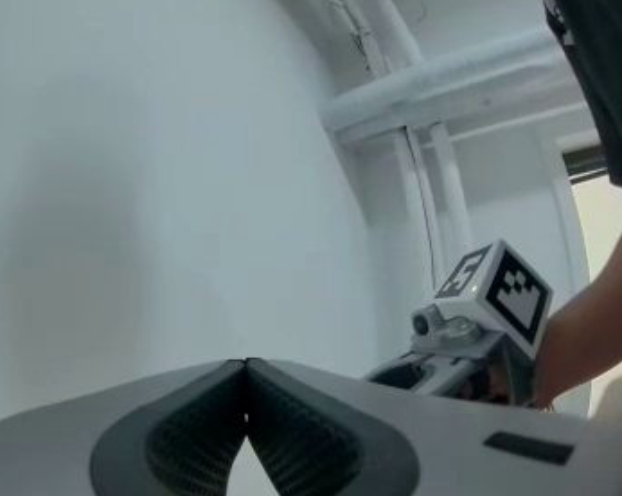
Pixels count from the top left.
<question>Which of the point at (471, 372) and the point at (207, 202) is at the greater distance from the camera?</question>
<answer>The point at (207, 202).</answer>
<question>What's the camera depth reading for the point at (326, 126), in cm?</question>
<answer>About 123.9 centimetres.</answer>
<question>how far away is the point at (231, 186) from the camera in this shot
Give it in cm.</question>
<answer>About 60.2 centimetres.</answer>
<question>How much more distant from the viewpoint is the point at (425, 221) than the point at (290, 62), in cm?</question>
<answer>About 22.1 centimetres.</answer>
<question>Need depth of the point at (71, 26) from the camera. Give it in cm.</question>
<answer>About 26.9 centimetres.</answer>
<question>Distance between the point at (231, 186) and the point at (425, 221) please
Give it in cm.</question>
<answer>About 97.4 centimetres.</answer>
